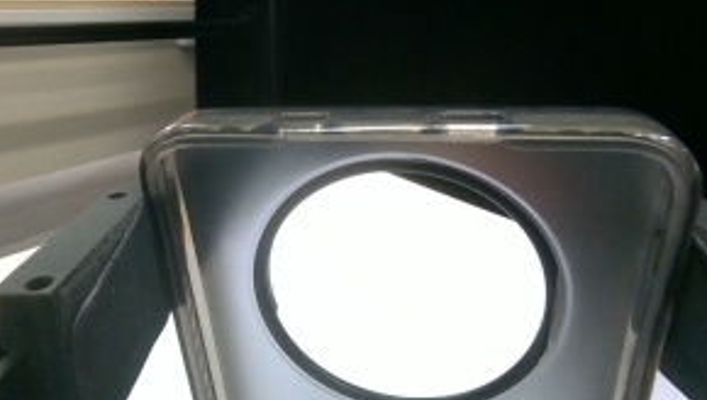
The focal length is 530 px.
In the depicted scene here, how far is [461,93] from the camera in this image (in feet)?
4.56

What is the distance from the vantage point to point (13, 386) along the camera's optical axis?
6.3 centimetres

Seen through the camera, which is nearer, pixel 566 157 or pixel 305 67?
pixel 566 157

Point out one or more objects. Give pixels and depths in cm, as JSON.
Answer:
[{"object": "case", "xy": [608, 279], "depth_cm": 8.0}]

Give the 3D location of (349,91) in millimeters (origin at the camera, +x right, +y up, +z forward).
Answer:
(-12, 334, 1603)

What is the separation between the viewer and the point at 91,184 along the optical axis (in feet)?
6.59

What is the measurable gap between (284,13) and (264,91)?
243 mm

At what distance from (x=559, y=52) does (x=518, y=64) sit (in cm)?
10.0

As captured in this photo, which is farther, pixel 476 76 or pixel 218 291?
pixel 476 76

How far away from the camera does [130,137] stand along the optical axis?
1799 millimetres

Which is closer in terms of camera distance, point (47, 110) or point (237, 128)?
point (237, 128)

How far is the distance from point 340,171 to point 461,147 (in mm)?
18

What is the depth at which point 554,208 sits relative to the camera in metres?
0.08

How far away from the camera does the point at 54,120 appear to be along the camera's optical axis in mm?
1534

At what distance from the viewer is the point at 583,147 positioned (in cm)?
7.3

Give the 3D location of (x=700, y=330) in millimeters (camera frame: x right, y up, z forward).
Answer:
(49, -18, 77)

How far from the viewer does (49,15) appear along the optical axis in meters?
1.09
